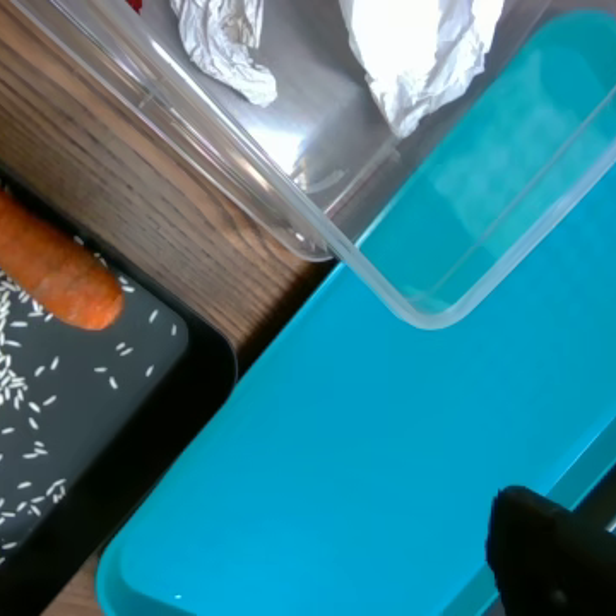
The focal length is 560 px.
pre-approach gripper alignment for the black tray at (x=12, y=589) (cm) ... left by 10; down by 17
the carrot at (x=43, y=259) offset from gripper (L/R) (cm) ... left by 7
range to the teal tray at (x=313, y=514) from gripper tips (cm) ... 27
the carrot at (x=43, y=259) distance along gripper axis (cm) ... 13
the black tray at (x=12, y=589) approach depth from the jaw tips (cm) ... 11
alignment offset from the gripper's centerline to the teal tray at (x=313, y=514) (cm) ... right by 5; down by 19
